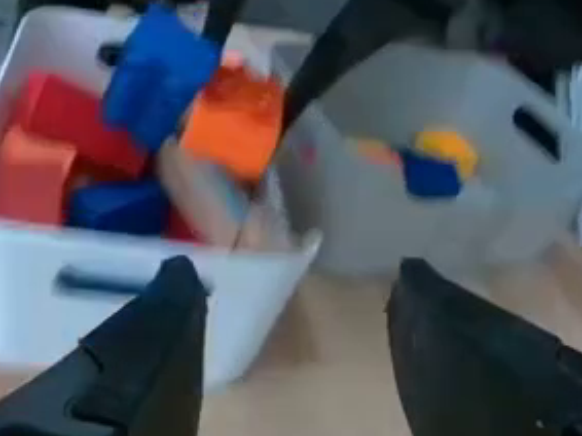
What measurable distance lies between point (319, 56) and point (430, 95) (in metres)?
0.26

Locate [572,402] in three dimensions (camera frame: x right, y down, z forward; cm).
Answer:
(2.6, 1.7, 6.5)

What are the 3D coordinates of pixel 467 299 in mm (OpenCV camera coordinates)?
(23, 11, 91)

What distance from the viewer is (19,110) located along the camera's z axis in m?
0.29

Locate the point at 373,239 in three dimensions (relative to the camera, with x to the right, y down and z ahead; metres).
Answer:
(0.043, 0.011, 0.358)

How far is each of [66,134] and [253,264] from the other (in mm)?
111

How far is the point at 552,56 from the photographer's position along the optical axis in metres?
0.23

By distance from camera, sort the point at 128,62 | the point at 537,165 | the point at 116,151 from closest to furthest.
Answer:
the point at 128,62 → the point at 116,151 → the point at 537,165

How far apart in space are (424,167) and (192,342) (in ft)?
1.23

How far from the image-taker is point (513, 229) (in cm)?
39.9

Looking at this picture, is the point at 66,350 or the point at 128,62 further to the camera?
the point at 66,350

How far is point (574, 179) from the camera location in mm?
434

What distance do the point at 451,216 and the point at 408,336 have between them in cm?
27.9

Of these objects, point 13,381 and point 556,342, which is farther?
point 13,381

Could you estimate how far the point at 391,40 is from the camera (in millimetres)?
233

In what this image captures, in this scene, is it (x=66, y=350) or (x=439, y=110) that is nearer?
(x=66, y=350)

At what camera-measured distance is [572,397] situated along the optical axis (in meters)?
0.07

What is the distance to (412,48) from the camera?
461mm

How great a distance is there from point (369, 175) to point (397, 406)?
0.11 meters

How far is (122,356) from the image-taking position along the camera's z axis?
0.07 meters

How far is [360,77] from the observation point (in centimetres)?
45.3

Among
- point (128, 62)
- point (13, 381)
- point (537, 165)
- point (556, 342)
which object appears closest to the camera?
point (556, 342)

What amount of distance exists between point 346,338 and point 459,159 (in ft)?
0.63
